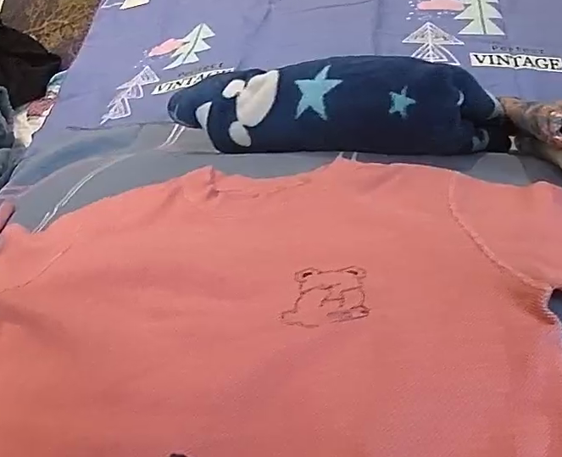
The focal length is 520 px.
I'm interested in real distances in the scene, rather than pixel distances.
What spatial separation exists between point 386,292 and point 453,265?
0.05m

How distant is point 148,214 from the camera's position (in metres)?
0.42

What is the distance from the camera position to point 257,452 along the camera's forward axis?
21.0 centimetres

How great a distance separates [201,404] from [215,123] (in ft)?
1.29

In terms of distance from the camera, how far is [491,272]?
28.3 centimetres

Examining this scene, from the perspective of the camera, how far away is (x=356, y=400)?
0.741 ft

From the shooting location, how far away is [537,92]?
0.77m

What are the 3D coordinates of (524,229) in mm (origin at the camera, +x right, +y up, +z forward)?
(158, 2, 316)

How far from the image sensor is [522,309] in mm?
252

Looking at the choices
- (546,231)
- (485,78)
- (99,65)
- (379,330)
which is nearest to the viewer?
(379,330)

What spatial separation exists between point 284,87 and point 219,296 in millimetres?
276

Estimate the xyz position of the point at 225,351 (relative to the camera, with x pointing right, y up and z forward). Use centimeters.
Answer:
(-3.1, -6.3, 26.9)

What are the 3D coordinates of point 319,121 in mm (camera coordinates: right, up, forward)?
(34, 102, 492)

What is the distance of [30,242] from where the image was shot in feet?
1.39

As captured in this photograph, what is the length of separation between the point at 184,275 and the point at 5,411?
0.472ft

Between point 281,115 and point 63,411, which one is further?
point 281,115

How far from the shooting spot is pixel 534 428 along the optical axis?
19.0cm

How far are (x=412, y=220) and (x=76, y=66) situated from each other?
1.08 m

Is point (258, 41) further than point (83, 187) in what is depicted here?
Yes

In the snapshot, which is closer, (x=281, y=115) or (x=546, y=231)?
(x=546, y=231)

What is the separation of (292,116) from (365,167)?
120mm

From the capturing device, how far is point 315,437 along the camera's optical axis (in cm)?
21.2

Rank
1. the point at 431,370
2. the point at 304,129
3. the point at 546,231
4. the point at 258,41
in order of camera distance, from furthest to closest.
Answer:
1. the point at 258,41
2. the point at 304,129
3. the point at 546,231
4. the point at 431,370
